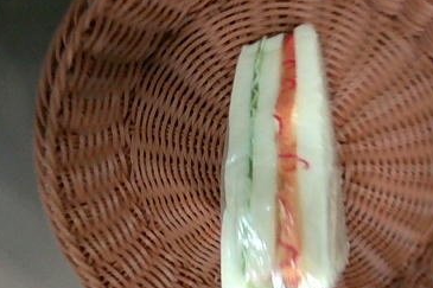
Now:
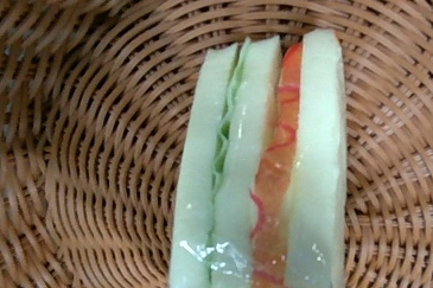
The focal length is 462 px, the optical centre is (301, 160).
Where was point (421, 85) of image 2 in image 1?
[371, 55]
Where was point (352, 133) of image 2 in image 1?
[332, 90]
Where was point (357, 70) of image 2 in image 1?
[330, 50]
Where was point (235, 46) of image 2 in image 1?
[258, 42]
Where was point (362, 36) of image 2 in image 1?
[331, 28]
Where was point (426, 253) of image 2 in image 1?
[388, 166]
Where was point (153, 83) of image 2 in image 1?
[202, 73]
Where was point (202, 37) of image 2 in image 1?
[232, 39]
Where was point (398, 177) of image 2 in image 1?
[363, 115]
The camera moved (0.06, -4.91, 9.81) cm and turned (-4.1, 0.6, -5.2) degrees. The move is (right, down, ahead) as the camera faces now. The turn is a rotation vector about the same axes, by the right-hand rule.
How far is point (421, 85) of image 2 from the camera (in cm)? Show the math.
Same point in image 1: (371, 55)
Lens distortion: small
Without the rotation = (371, 55) rotated by (4.1, -0.6, 5.2) degrees = (378, 27)
Disparity in y = 27 - 85 = -58 px
Pixels from centre = 27 - 160 = -133 px
Depth = (focal length × move down - pixels from centre × move ahead) / disparity = (462 × (-4.91) - (-133) × 9.81) / (-58) = (-2268.42 - (-1304.73)) / (-58) = -963.69 / (-58) = 16.6 cm
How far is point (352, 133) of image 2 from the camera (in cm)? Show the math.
Same point in image 1: (332, 90)
Lens distortion: small
Without the rotation = (332, 90) rotated by (4.1, -0.6, 5.2) degrees = (335, 59)
Disparity in y = 59 - 133 = -74 px
Pixels from centre = 59 - 160 = -101 px
Depth = (focal length × move down - pixels from centre × move ahead) / disparity = (462 × (-4.91) - (-101) × 9.81) / (-74) = (-2268.42 - (-990.81)) / (-74) = -1277.61 / (-74) = 17.3 cm
